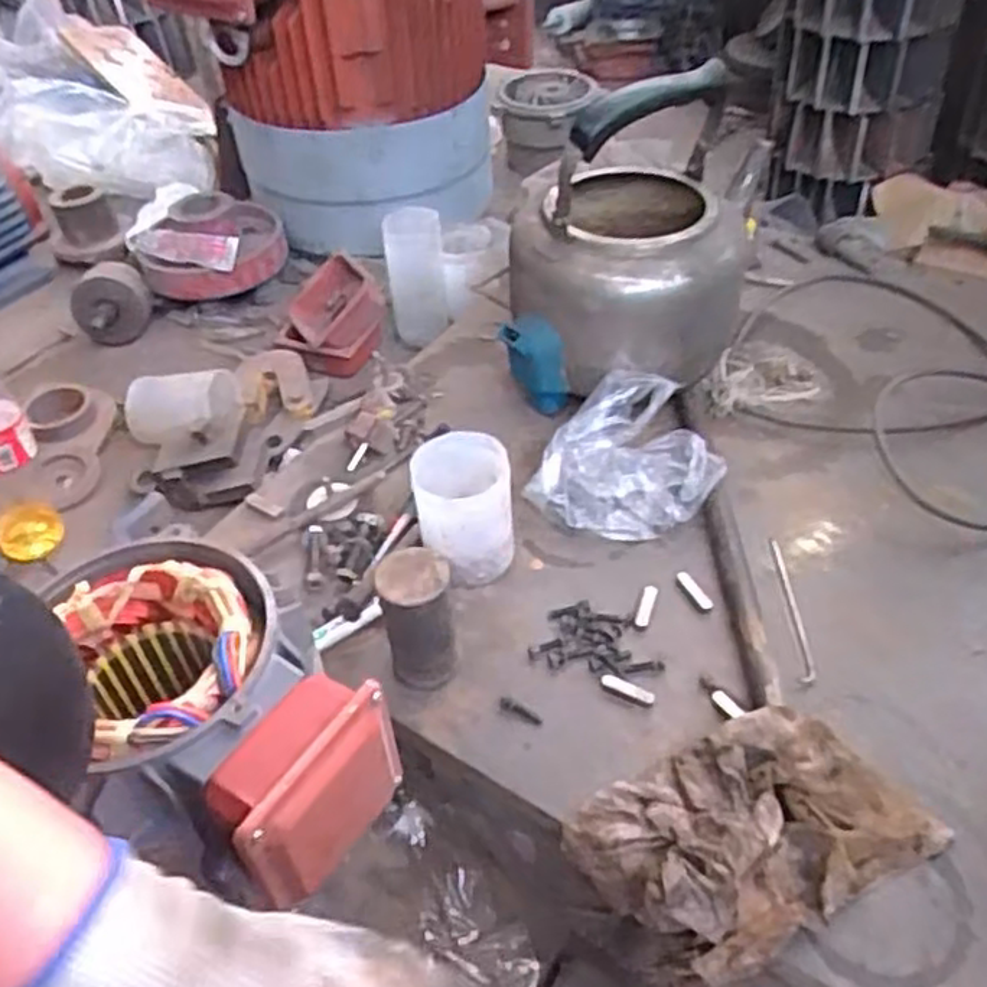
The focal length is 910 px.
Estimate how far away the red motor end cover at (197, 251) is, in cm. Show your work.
Edge pixels: (127, 242), (288, 243)
Actual span ~ 20.9 cm
Apparent span = sqrt((288 - 127)**2 + (243 - 242)**2) = 161 px
Depth = focal length * actual span / apparent span = 910 * 20.9 / 161 = 118.1 cm
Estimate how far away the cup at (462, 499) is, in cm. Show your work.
Edge pixels: (459, 430), (468, 586)
Actual span ~ 12.7 cm
Apparent span = sqrt((468 - 459)**2 + (586 - 430)**2) = 156 px
Depth = focal length * actual span / apparent span = 910 * 12.7 / 156 = 74.1 cm
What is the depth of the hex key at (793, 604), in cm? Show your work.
Edge pixels: (776, 540), (810, 685)
Actual span ~ 11.6 cm
Apparent span = sqrt((810 - 776)**2 + (685 - 540)**2) = 149 px
Depth = focal length * actual span / apparent span = 910 * 11.6 / 149 = 70.8 cm
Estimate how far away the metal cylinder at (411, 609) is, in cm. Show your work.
Edge pixels: (410, 547), (421, 690)
Actual span ~ 10.3 cm
Apparent span = sqrt((421 - 410)**2 + (690 - 547)**2) = 143 px
Depth = focal length * actual span / apparent span = 910 * 10.3 / 143 = 65.5 cm
